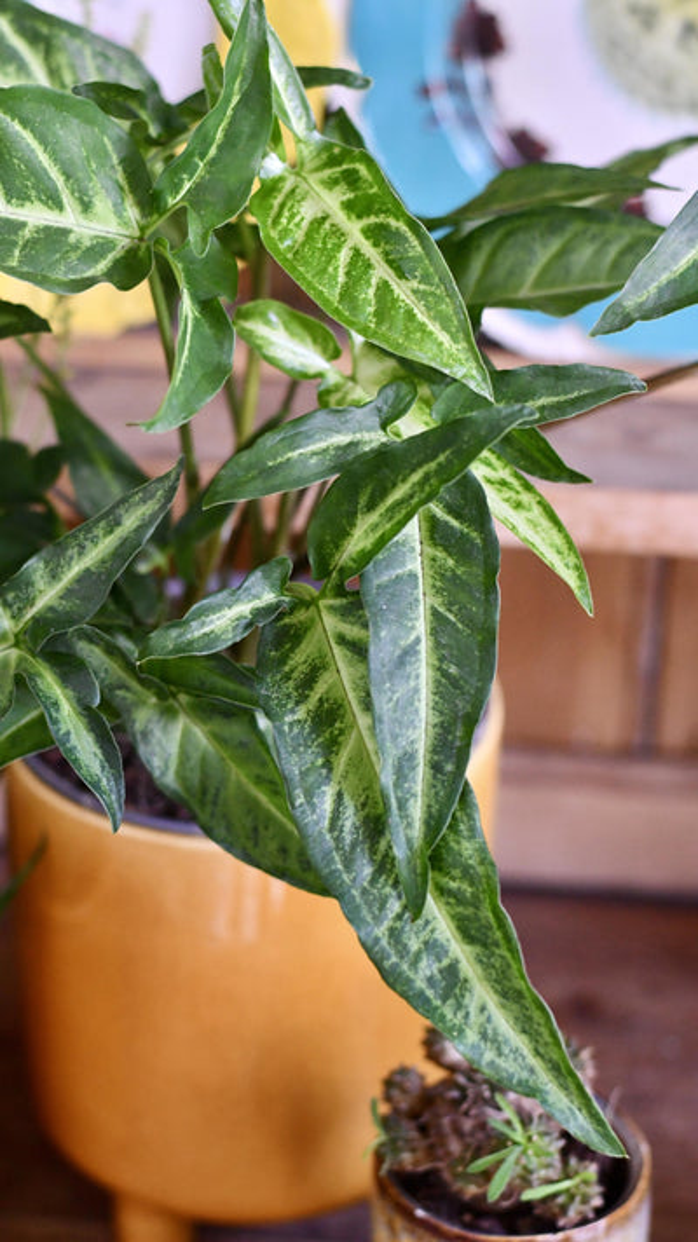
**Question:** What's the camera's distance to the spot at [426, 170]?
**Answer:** around 34.6 inches

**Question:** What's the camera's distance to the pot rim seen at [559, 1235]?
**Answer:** around 24.0 inches

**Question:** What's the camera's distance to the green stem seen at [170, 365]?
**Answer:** around 22.9 inches

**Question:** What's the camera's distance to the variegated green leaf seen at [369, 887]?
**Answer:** around 20.7 inches

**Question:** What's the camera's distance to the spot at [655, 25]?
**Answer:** around 33.9 inches

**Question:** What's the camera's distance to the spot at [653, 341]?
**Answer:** around 35.3 inches

